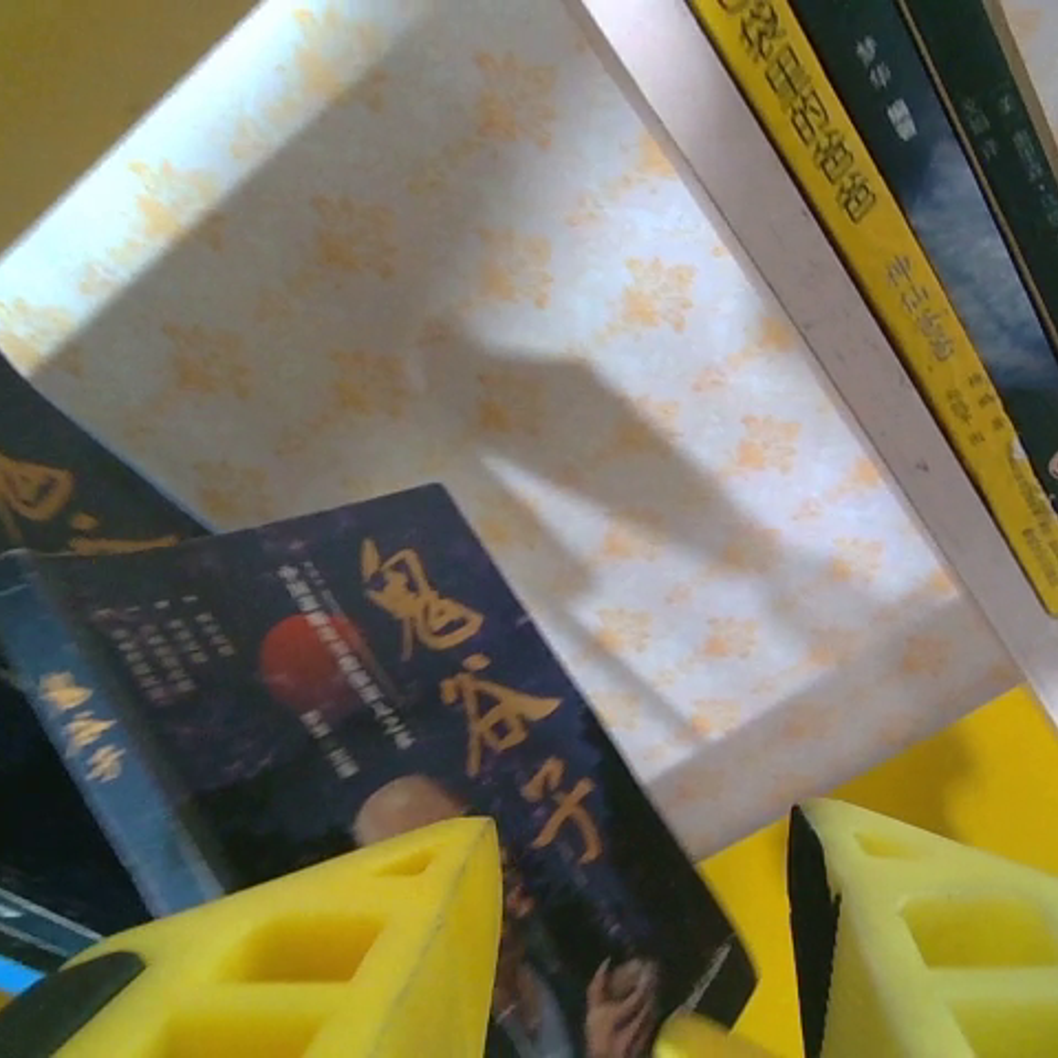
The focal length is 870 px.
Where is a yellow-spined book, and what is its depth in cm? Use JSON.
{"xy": [768, 54], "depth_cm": 12.8}
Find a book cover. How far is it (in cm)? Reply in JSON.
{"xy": [865, 45], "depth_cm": 13.2}
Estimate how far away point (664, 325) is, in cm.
57.2
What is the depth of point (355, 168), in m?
0.489
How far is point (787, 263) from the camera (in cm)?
14.5
